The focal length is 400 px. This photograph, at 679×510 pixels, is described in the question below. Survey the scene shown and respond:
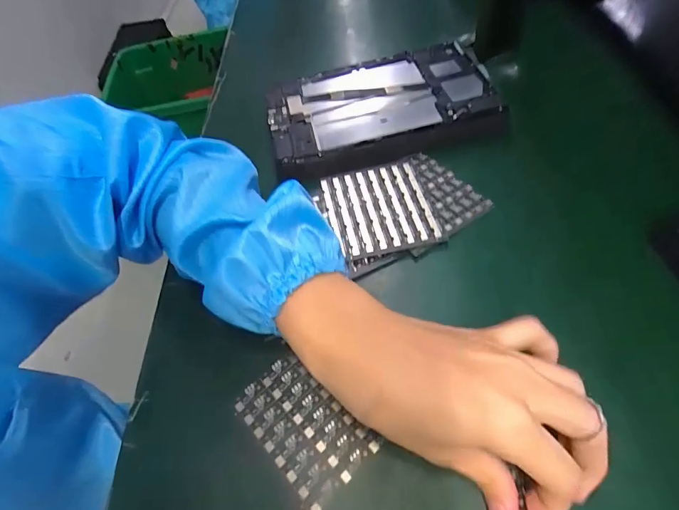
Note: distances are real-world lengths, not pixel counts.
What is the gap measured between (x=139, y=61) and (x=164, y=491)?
1.157 meters

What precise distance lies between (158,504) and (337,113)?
376mm

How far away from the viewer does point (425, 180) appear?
39.0 centimetres

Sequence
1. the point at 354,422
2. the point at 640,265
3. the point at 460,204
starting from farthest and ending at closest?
1. the point at 460,204
2. the point at 640,265
3. the point at 354,422

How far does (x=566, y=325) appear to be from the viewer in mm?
324

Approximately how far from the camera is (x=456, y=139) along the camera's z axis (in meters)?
0.413

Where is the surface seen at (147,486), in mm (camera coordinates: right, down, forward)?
(-127, 153, 264)

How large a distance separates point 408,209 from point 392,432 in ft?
0.689

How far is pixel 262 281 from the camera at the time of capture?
0.786 feet

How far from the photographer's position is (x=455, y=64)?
0.463 meters

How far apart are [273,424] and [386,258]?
0.514ft

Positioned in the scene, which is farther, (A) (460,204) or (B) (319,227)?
(A) (460,204)

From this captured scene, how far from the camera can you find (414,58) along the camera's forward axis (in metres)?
0.469

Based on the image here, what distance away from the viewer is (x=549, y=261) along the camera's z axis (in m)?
0.335

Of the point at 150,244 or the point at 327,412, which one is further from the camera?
the point at 150,244

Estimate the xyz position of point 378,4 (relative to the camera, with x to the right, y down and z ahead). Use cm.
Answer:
(9.9, -63.9, 102.0)

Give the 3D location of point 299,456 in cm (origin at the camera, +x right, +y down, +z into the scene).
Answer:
(-2.6, 13.2, 26.1)

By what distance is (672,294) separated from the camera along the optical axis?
0.293 m

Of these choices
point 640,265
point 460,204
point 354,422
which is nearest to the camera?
point 354,422

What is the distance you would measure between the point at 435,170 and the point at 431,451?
0.266 meters

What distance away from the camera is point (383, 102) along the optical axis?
17.09 inches

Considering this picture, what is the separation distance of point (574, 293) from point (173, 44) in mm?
1096

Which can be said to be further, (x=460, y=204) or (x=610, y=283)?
(x=460, y=204)
